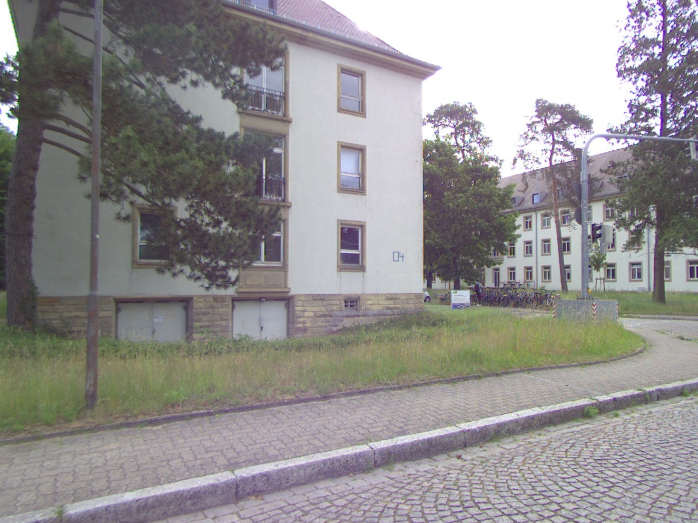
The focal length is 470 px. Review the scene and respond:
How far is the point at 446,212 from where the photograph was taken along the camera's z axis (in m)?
37.9

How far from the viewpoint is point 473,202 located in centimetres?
4086

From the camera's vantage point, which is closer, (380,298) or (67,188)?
(67,188)

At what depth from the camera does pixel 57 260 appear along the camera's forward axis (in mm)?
15814

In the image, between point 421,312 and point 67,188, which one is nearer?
point 67,188

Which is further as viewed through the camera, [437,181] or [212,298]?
[437,181]

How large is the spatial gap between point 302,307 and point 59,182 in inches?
390

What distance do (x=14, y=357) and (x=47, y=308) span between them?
10383mm

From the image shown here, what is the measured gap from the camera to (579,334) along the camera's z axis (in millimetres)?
10072

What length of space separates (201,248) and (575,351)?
841cm

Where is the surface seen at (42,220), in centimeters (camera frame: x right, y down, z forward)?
(-1011, -129, 1561)

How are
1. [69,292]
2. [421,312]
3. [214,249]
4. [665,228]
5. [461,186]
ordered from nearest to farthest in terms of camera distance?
1. [214,249]
2. [69,292]
3. [421,312]
4. [665,228]
5. [461,186]

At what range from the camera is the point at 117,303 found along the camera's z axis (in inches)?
670

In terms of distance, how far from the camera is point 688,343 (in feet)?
39.2

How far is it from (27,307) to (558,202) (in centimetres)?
6177

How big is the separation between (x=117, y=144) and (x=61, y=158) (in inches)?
408

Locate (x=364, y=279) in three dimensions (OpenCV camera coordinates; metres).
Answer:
(0.72, 0.82, 21.85)

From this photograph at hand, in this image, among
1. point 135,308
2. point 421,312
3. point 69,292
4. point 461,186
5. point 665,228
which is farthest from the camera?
point 461,186

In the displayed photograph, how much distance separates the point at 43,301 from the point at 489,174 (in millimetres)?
29636

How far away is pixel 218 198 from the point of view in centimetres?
1179

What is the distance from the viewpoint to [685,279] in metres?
48.6

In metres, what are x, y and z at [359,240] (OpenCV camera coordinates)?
(0.49, -0.92, 21.93)

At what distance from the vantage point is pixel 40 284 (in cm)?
1554
